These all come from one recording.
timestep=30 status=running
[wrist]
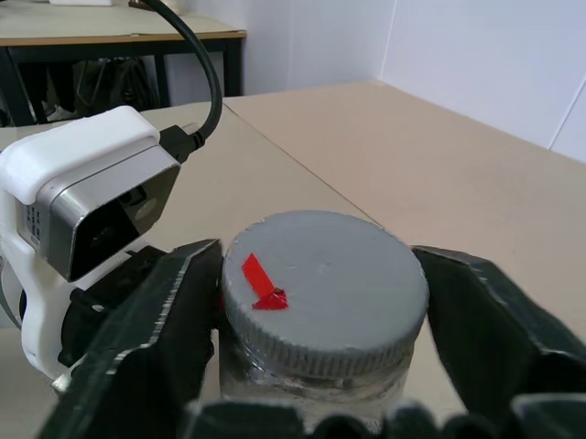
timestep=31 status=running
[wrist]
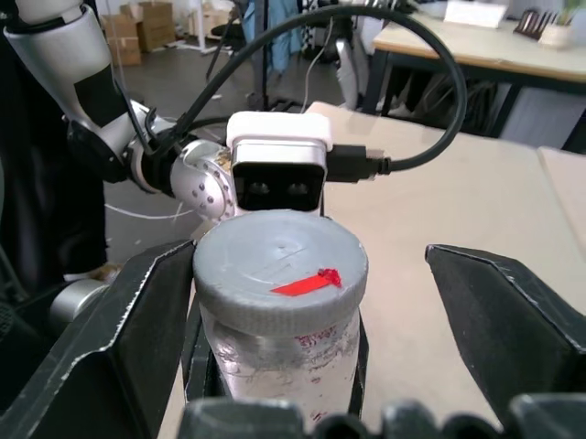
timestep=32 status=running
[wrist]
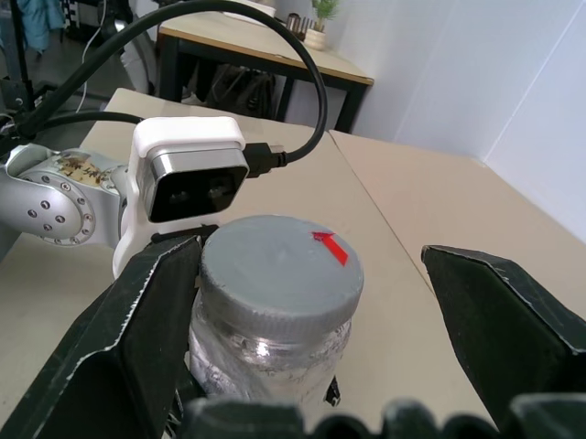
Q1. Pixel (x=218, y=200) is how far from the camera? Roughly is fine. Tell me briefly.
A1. About 17 centimetres.

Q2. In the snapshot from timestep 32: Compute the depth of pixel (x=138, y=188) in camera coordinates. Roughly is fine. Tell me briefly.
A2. Depth: 16 centimetres.

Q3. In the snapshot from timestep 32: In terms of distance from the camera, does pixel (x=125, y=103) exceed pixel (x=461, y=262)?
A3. Yes.

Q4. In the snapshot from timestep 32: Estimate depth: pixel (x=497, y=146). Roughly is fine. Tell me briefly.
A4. Depth: 85 centimetres.

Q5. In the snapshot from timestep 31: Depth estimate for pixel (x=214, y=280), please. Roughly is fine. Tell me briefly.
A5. Maybe 8 centimetres.

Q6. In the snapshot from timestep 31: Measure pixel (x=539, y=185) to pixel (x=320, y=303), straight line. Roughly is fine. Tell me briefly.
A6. 64 centimetres

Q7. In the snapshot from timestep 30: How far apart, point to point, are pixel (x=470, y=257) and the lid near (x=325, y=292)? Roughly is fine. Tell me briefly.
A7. Approximately 3 centimetres.

